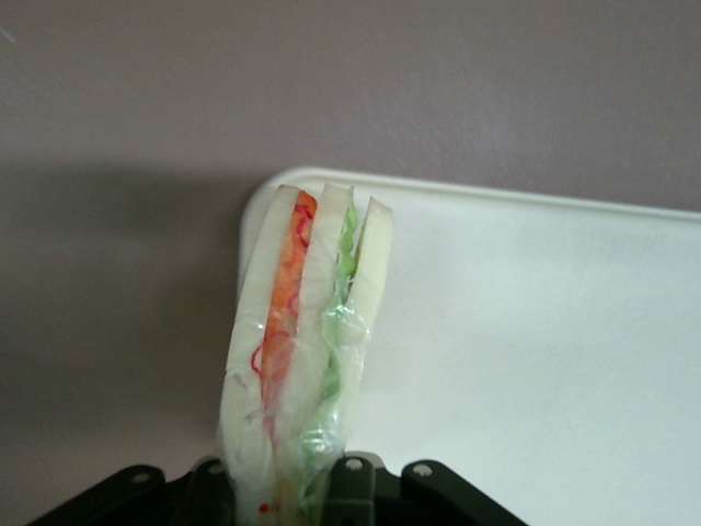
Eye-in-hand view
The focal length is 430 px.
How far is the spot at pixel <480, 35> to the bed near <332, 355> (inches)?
bed not visible

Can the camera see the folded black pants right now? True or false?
false

Tell me how far it is between the spot at pixel <644, 419> and the spot at pixel <331, 329>. Measure in inches.
about 10.4 in

Find a cream tray and give the pixel.
<526, 351>

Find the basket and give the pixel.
not in this picture

Compute the depth of the spot at pixel <506, 457> in camera coordinates. Measure in inches.
about 10.5 in

